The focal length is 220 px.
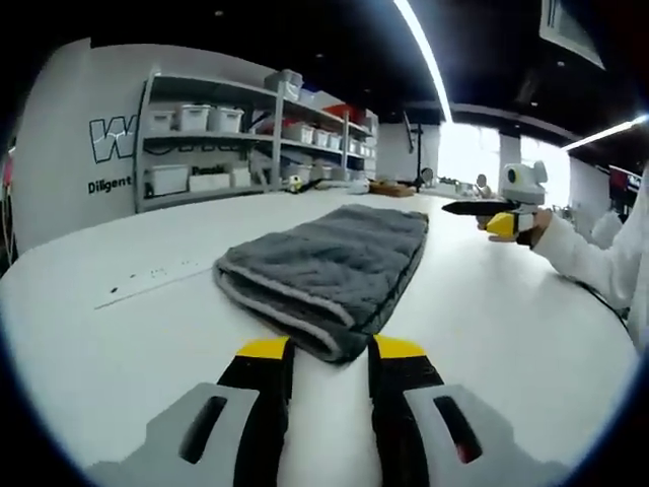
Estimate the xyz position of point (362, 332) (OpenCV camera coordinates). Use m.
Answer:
(0.022, 0.056, 0.125)

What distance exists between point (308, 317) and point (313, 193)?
3.197 feet

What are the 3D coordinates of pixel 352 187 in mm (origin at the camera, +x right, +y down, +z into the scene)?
(128, -293, 1093)

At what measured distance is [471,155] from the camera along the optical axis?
14.561 feet

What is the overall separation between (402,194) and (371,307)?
3.883 feet

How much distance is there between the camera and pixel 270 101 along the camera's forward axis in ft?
7.380

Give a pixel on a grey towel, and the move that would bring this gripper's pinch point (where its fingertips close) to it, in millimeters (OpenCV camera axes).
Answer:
[335,258], offset (9, -37, 74)

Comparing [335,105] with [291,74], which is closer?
[291,74]

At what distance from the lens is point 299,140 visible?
2.675 m

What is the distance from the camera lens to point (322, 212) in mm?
558

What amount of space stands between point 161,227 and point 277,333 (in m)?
0.418

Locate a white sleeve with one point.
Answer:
(588, 258)

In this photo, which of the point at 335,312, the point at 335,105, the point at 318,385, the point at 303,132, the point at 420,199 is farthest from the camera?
the point at 335,105

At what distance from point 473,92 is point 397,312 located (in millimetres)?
5240

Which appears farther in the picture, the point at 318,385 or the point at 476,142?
the point at 476,142

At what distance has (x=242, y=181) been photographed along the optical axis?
2.282 meters

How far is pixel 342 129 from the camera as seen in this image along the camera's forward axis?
12.767 feet

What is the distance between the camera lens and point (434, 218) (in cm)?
59.2

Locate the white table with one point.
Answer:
(507, 335)

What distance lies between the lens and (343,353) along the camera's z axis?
0.364 ft
